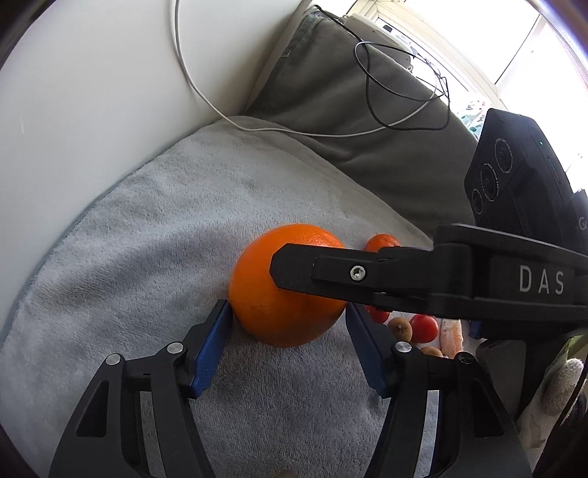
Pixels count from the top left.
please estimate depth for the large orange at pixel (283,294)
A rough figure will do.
10 centimeters
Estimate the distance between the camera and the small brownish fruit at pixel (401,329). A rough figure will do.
17 centimeters
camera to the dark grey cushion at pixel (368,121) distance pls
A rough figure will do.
29 centimeters
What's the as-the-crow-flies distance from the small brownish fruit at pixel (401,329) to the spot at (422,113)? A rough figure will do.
30 centimeters
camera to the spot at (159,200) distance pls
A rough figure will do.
14 centimeters
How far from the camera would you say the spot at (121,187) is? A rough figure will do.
13 centimeters
